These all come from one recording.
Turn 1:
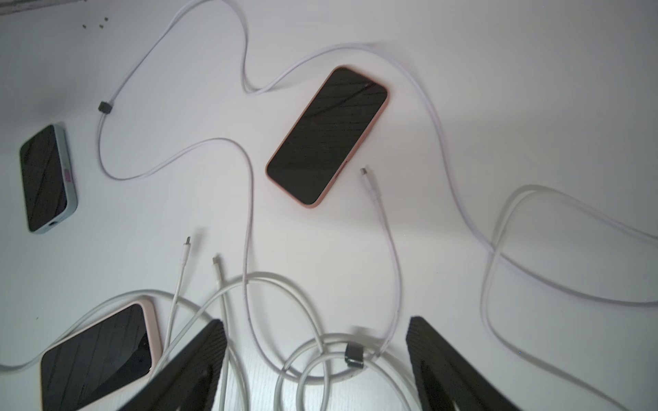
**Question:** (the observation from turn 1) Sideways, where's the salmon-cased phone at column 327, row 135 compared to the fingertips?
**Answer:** right: 0.7 centimetres

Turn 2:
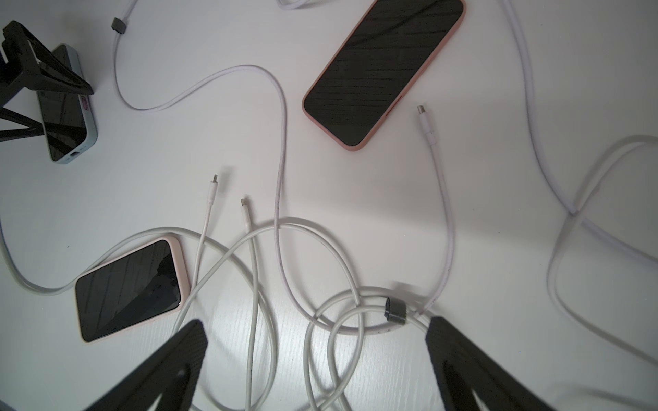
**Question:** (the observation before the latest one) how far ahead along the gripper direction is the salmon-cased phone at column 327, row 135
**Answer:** around 20.0 centimetres

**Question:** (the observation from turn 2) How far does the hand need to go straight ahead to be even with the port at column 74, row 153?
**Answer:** around 23.8 centimetres

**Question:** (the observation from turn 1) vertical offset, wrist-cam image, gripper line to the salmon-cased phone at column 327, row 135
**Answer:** up: 3.4 centimetres

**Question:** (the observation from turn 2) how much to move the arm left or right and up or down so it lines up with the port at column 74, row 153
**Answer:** left: 33.1 centimetres and up: 0.4 centimetres

